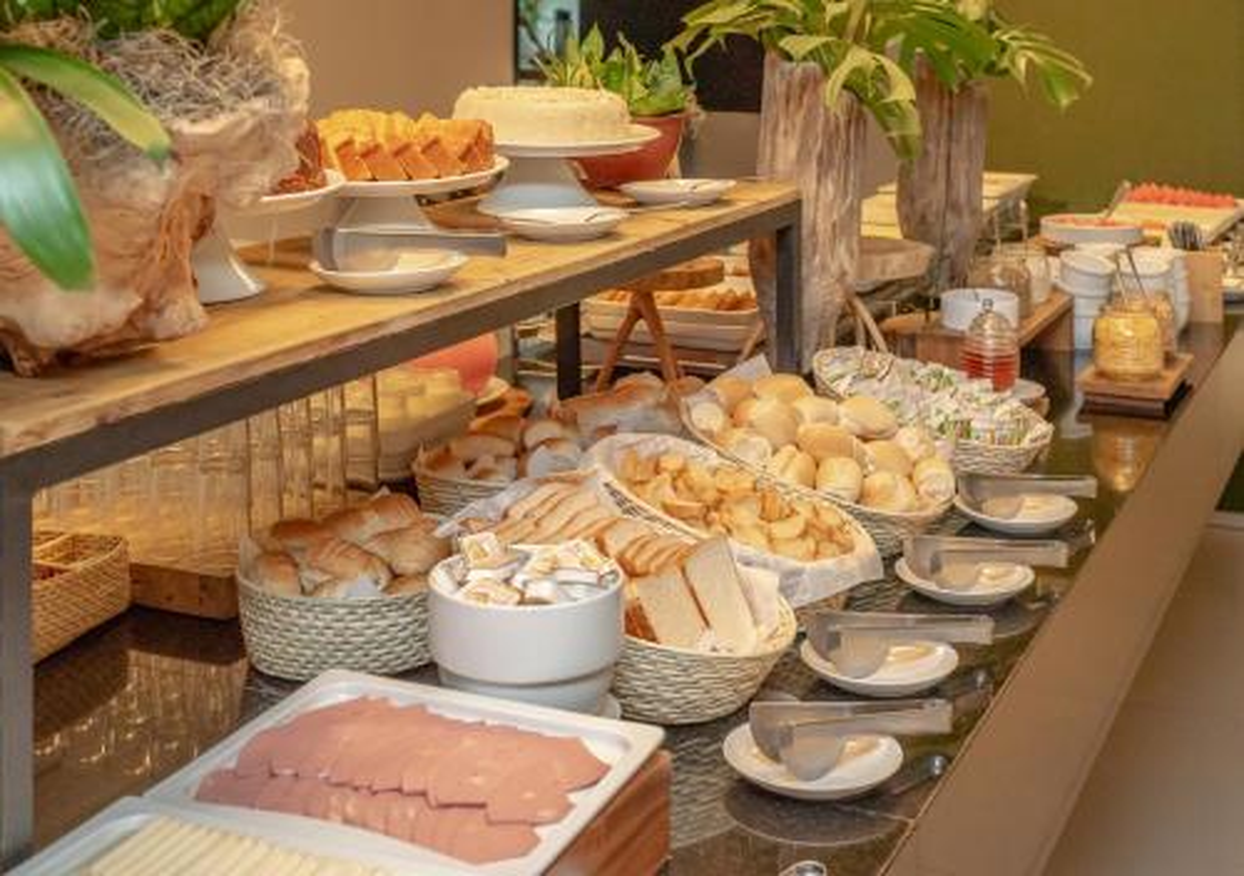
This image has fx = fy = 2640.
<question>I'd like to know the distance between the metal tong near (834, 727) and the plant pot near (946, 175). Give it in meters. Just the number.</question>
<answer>2.008</answer>
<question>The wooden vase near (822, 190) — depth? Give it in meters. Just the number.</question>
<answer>3.686</answer>
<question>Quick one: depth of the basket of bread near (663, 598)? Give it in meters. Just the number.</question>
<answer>2.597</answer>
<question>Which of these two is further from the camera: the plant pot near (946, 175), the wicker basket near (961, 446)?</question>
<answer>plant pot</answer>
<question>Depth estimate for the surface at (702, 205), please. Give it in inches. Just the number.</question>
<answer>129.2</answer>
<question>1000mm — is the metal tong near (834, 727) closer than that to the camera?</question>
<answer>Nope.</answer>
